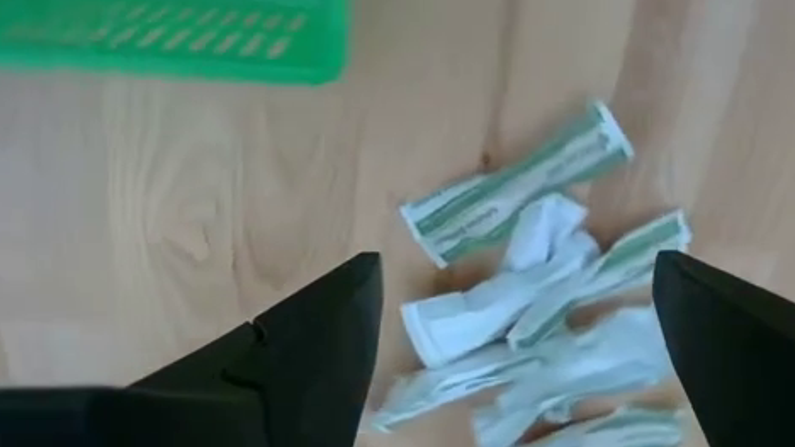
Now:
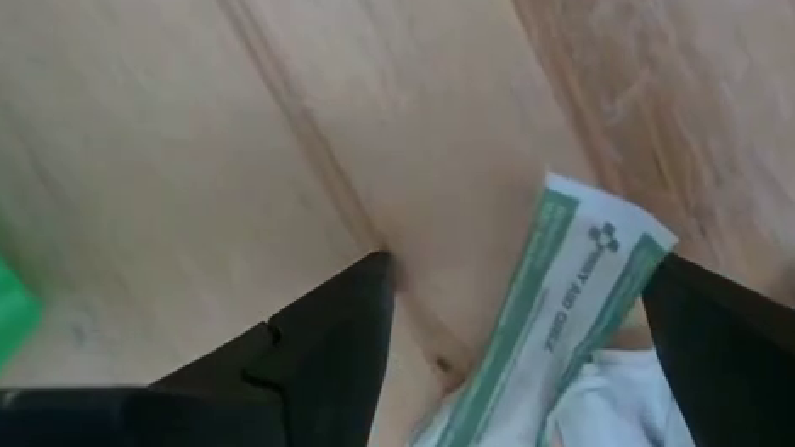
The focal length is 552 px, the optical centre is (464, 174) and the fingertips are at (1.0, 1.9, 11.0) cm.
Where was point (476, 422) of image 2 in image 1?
[488, 192]
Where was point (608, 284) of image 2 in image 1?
[588, 161]
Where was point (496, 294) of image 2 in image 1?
[533, 141]
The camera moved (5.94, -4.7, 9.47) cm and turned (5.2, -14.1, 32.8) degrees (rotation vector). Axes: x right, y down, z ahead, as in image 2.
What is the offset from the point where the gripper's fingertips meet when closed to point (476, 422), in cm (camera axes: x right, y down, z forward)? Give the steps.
Same point in image 1: (488, 192)
Lens distortion: small
Without the rotation = (488, 192) rotated by (-5.2, 14.1, -32.8) degrees = (642, 186)
Disparity in y = 186 - 422 = -236 px
Pixels from centre = 186 - 174 = 12 px
Depth = (focal length * move down - pixels from centre * move ahead) / disparity = (552 * (-4.7) - 12 * 9.47) / (-236) = (-2594.4 - 113.64) / (-236) = -2708.04 / (-236) = 11.5 cm
Right of the camera = (x - centre x) * depth / focal length = (476 - 464) * 11.5 / 552 = 0.2 cm
Down from the camera = (y - centre y) * depth / focal length = (422 - 174) * 11.5 / 552 = 5.2 cm
Offset = (right, down, depth) - fingertips = (0.2, 5.2, 11.5) - (1.0, 1.9, 11.0) = (-0.8, 3.3, 0.5) cm
If I closed now, would that point be between the fingertips? no
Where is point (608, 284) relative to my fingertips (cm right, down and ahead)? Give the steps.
Same point in image 1: (588, 161)
Lens distortion: small
Without the rotation = (588, 161) rotated by (-5.2, 14.1, -32.8) degrees = (718, 99)
Disparity in y = 99 - 284 = -185 px
Pixels from centre = 99 - 174 = -75 px
Depth = (focal length * move down - pixels from centre * move ahead) / disparity = (552 * (-4.7) - (-75) * 9.47) / (-185) = (-2594.4 - (-710.25)) / (-185) = -1884.15 / (-185) = 10.2 cm
Right of the camera = (x - centre x) * depth / focal length = (608 - 464) * 10.2 / 552 = 2.7 cm
Down from the camera = (y - centre y) * depth / focal length = (284 - 174) * 10.2 / 552 = 2.0 cm
Offset = (right, down, depth) - fingertips = (2.7, 2.0, 10.2) - (1.0, 1.9, 11.0) = (1.7, 0.1, -0.8) cm
If I closed now, would that point be between the fingertips? yes
